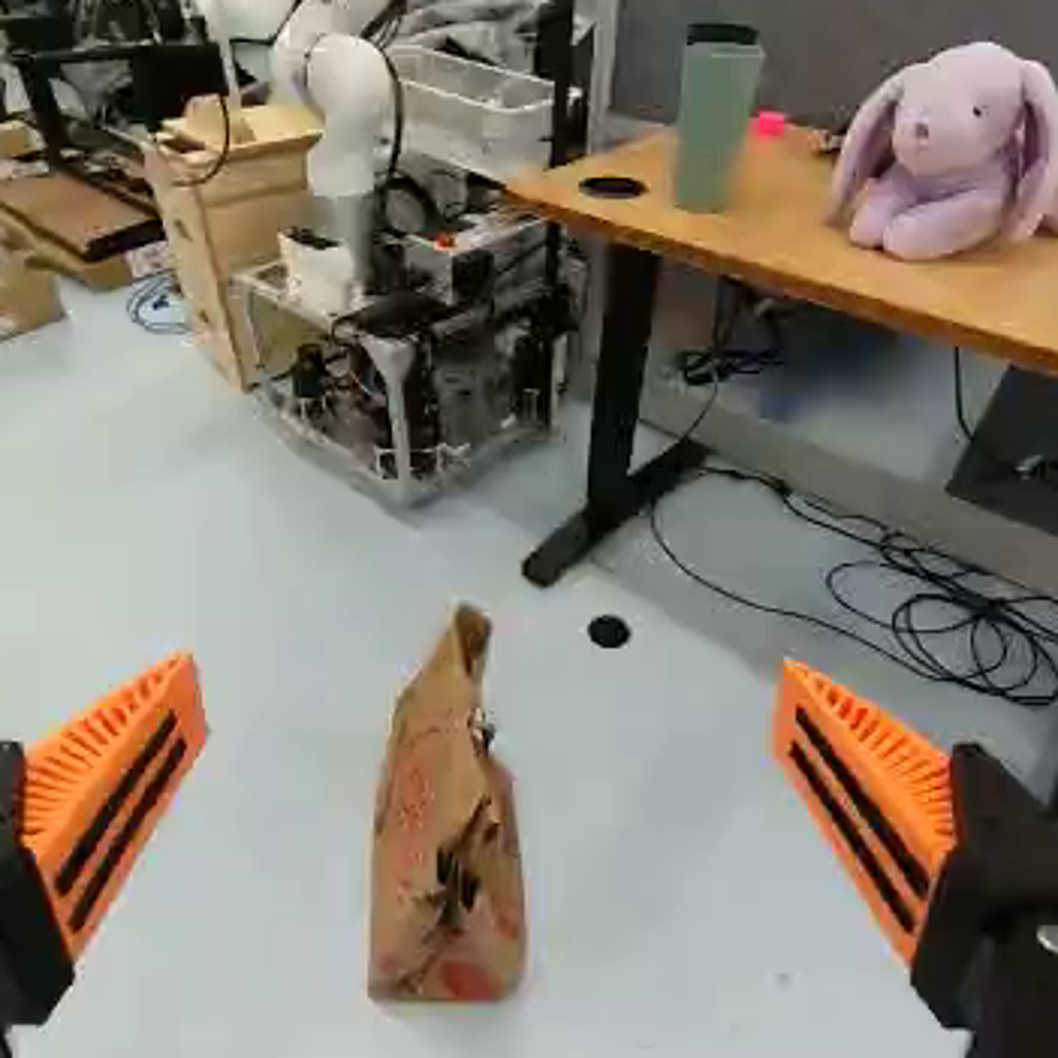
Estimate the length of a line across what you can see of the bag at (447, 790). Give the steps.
True size ≈ 44.0 cm
Edges: (447, 619), (447, 1002)
Size in pixels = 1002 - 619 = 383 px
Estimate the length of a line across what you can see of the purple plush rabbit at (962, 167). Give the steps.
True size ≈ 19.4 cm
Edges: (947, 49), (974, 249)
Size in pixels = √((974 - 947)² + (249 - 49)²) = 202 px
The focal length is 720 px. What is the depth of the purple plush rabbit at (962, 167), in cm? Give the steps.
Depth = focal length · true size / size in pixels = 720 · 19.4 / 202 = 69.1 cm
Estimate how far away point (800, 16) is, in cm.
117.0
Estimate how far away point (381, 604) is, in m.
1.321
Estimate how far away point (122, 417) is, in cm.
178.3
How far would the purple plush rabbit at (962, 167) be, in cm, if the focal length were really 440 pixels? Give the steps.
Depth = focal length · true size / size in pixels = 440 · 19.4 / 202 = 42.3 cm
